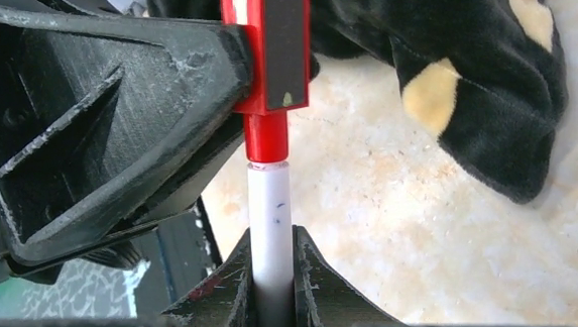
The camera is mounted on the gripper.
The camera is separated from the point at column 451, row 131 by 10.8 inches.
The distance between the lens and the point at column 469, row 273 is 10.6 inches.
Between the point at column 355, row 222 and the point at column 148, row 34, the nearer to the camera turns out to be the point at column 148, row 34.
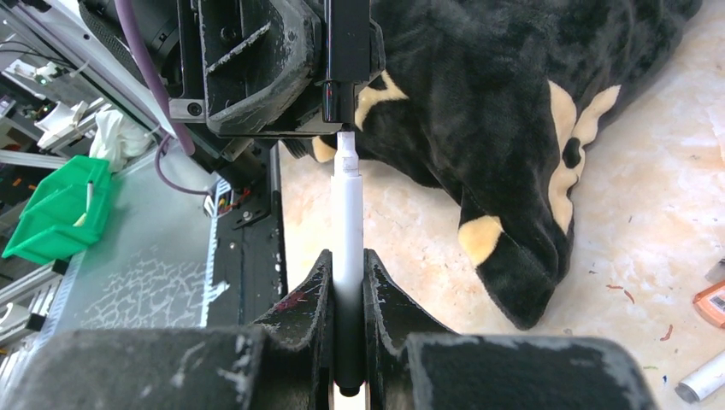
The camera is separated from the point at column 687, row 389 by 9.7 inches.
The distance between the lens and the point at column 470, row 295 is 13.9 inches.
Between the point at column 282, row 107 and the point at column 557, row 248, the nearer to the camera turns out to be the point at column 282, row 107.
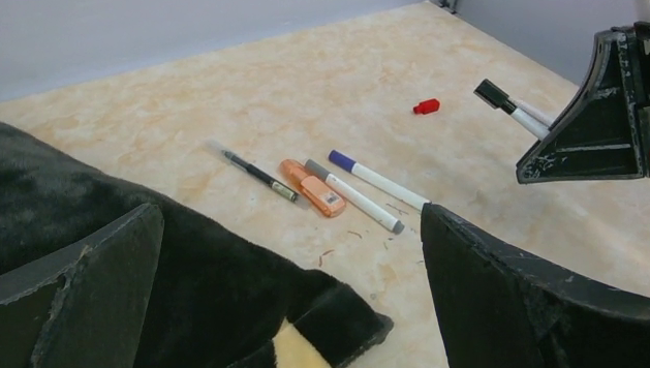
The camera is separated from the point at column 135, row 283 by 4.8 inches.
The distance between the lens and the point at column 141, row 96 is 21.6 inches.
Between the point at column 390, row 333 and the point at column 11, row 264, the nearer to the camera turns out to be the point at column 11, row 264.
